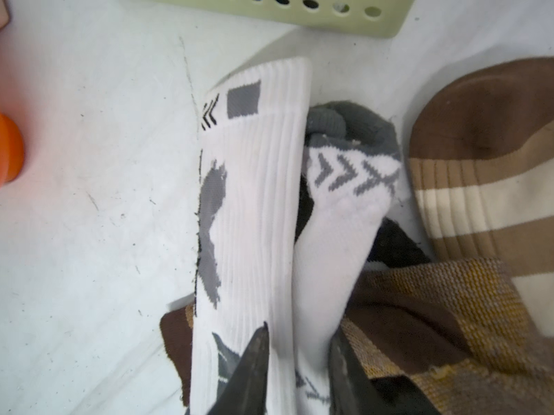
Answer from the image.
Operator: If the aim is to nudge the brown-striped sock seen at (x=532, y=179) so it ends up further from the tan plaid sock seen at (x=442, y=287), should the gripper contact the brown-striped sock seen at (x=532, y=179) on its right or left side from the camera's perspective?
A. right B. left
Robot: B
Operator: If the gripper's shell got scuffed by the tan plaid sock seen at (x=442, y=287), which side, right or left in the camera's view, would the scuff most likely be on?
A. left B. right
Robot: B
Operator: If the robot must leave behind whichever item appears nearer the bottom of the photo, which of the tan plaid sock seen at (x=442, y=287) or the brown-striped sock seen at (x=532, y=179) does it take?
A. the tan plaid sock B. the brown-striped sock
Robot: B
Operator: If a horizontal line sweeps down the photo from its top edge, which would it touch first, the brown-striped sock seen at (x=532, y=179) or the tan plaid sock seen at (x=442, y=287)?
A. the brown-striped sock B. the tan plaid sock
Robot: A
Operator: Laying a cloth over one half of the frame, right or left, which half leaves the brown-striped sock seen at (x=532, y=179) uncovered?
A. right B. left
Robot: B
